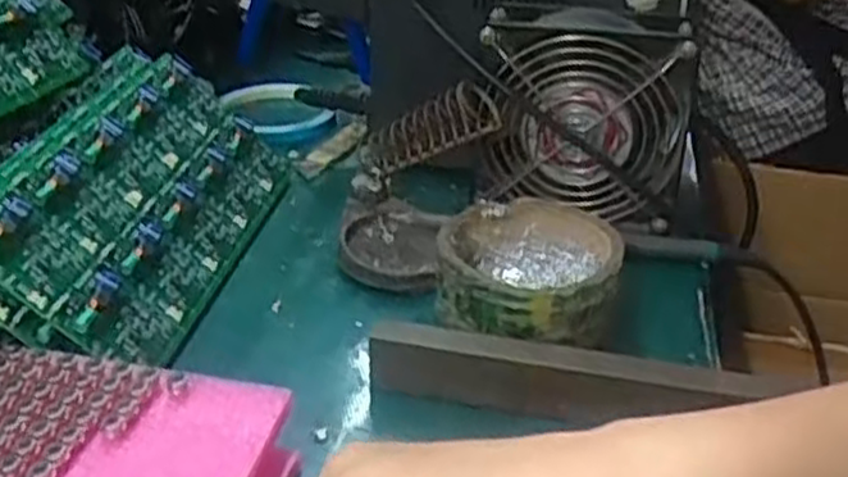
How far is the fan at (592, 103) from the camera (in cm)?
51.5
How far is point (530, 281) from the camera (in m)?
0.422
